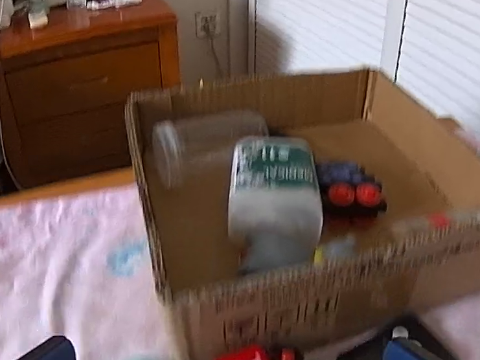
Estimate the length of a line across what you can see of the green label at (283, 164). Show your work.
Physical size ≈ 5.9 cm
Endpoints: (233, 163), (314, 165)
Size in pixels = sqrt((314 - 233)^2 + (165 - 163)^2) = 81 px
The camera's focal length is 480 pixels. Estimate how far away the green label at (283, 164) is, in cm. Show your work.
Depth = focal length * physical size / size in pixels = 480 * 5.9 / 81 = 35.0 cm
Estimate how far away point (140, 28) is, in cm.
103.8
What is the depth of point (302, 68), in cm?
124.5
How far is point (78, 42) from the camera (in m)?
1.001
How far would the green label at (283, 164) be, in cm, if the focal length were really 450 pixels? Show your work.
Depth = focal length * physical size / size in pixels = 450 * 5.9 / 81 = 32.8 cm
